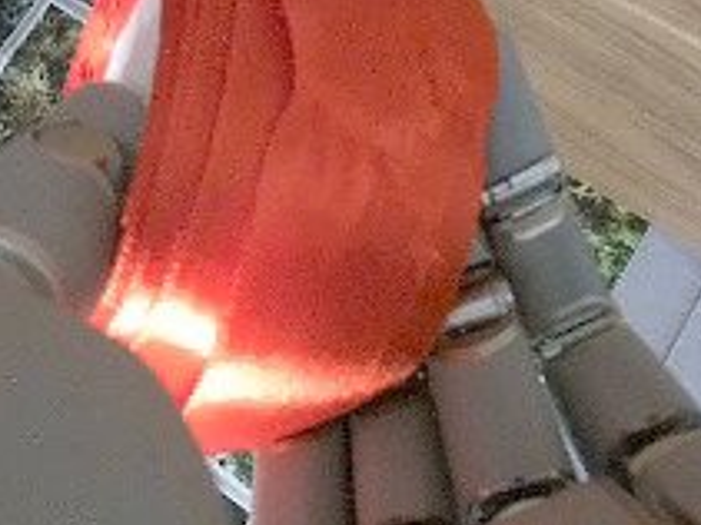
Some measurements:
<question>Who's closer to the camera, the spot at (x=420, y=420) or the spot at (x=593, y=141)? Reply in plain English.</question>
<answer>In this photo, of the spot at (x=420, y=420) and the spot at (x=593, y=141), the one closer to the camera is the spot at (x=420, y=420).</answer>
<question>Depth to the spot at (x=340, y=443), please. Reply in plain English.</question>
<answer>From the lens, the spot at (x=340, y=443) is about 11.8 cm away.</answer>
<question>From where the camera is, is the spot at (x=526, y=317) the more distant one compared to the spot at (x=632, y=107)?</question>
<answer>No.</answer>
